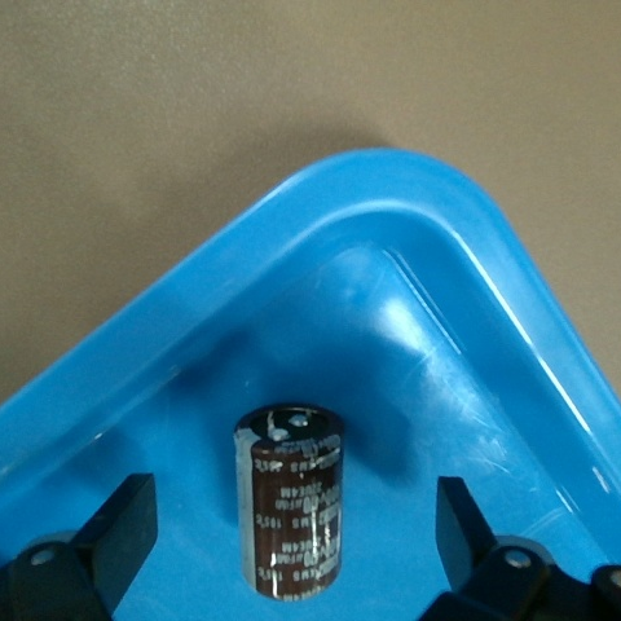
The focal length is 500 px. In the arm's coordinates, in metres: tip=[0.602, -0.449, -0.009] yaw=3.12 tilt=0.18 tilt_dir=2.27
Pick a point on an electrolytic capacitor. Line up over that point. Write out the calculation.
Electrolytic capacitor: at (287, 497)
Spot straight below the gripper: (296, 505)
Error right in the image ≈ -0.004 m
Error up in the image ≈ 0.024 m
Image right, in the arm's axes = (cos(yaw), sin(yaw)) = (cos(3.12), sin(3.12)) = (-1.000, 0.022)
Image up, in the arm's axes = (-sin(yaw), cos(yaw)) = (-0.022, -1.000)
Move = error right × image right + error up × image up = -0.004 × (-1.000, 0.022) + 0.024 × (-0.022, -1.000) = (0.003, -0.024) m
Goal = tip + move = (0.602, -0.449) + (0.003, -0.024) = (0.605, -0.473) m
Length of the move = √(0.003² + (-0.024)²) = 0.024 m
Lined up already (within 0.02 m)? 0.024 ≥ 0.02, so no
